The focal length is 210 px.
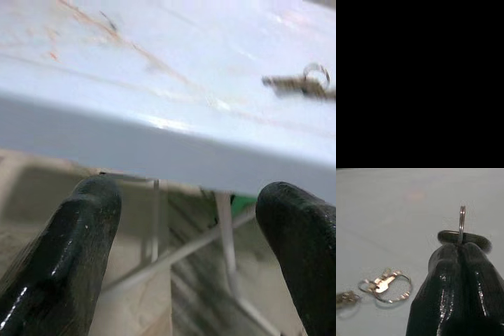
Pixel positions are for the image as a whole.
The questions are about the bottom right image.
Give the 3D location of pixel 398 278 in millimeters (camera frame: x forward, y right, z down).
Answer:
(224, -22, 27)

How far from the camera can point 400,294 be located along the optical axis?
0.669ft

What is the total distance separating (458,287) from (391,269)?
17.8 cm

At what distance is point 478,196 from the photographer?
39.7cm

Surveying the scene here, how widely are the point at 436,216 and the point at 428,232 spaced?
54 mm

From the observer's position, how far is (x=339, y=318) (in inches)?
7.73

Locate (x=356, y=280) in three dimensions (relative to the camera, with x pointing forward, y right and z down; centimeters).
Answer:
(23.4, -6.7, 3.0)

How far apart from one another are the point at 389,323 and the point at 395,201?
324mm

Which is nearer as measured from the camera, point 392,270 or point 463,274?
point 463,274

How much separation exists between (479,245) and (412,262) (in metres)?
0.139

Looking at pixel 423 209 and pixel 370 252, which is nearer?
pixel 370 252

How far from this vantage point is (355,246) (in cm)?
30.9

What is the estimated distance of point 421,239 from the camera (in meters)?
0.287

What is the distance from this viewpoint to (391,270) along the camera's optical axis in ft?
0.780

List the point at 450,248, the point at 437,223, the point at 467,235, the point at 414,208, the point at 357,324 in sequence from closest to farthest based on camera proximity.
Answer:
the point at 450,248 → the point at 467,235 → the point at 357,324 → the point at 437,223 → the point at 414,208

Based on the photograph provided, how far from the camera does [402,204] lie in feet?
1.405

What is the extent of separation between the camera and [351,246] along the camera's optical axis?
30.8cm
